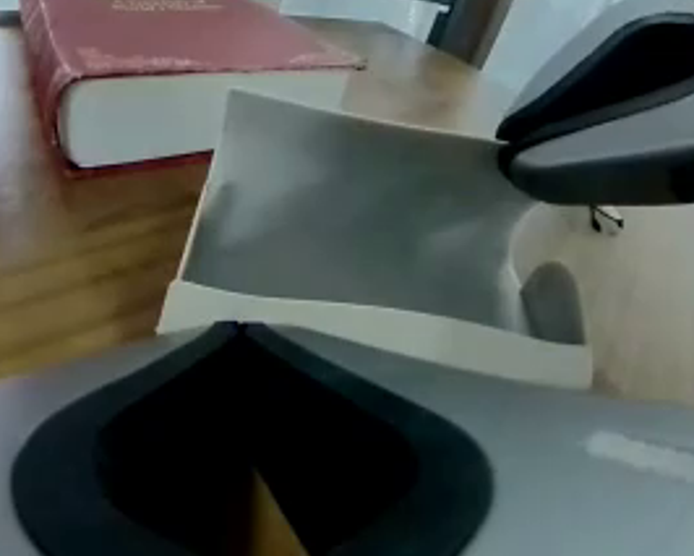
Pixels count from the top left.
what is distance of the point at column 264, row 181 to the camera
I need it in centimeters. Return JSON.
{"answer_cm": 15.1}
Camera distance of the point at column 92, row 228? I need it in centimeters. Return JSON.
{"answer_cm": 12.7}
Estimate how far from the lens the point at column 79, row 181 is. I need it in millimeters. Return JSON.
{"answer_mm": 136}
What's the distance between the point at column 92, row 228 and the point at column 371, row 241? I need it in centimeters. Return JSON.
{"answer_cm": 11.4}
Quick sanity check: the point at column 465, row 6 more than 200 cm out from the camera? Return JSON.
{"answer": false}
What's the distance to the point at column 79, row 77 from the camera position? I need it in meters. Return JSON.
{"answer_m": 0.107}
